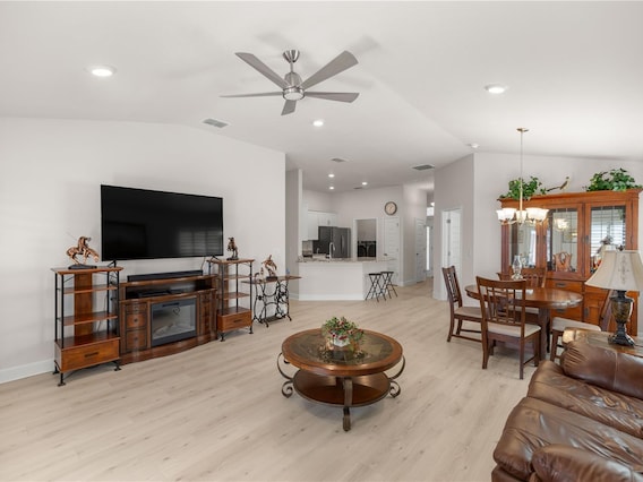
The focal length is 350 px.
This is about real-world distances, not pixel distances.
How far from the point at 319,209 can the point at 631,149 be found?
741 centimetres

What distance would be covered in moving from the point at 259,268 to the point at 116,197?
2417 millimetres

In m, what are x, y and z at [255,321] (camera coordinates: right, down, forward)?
(-1.07, 1.30, 5.60)

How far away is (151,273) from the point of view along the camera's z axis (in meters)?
4.39

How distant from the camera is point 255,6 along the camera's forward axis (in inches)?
82.0

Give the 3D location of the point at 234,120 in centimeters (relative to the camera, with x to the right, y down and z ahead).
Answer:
(-110, -154, 444)

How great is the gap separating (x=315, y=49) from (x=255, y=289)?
155 inches

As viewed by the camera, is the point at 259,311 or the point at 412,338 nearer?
the point at 412,338

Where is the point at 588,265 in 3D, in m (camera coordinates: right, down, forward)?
(3.68, 0.34, 4.74)

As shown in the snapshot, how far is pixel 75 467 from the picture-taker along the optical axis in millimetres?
2149

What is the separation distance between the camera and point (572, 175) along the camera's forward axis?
5590mm

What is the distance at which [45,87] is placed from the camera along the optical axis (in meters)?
2.97

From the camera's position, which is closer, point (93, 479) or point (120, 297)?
point (93, 479)

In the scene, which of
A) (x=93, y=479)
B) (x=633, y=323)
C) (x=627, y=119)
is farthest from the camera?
(x=633, y=323)

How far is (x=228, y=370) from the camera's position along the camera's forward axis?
12.0 ft

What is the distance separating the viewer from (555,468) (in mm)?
1228

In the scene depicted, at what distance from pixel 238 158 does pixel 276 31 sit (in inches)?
124

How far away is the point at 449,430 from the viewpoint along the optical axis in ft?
8.24

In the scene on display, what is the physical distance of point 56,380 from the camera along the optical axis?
3.40 meters

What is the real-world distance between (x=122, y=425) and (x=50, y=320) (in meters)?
1.80

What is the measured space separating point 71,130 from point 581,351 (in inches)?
201

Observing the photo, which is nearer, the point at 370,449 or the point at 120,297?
the point at 370,449

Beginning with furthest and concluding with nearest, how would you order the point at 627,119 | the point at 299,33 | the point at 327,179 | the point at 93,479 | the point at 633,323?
the point at 327,179 > the point at 633,323 > the point at 627,119 > the point at 299,33 > the point at 93,479
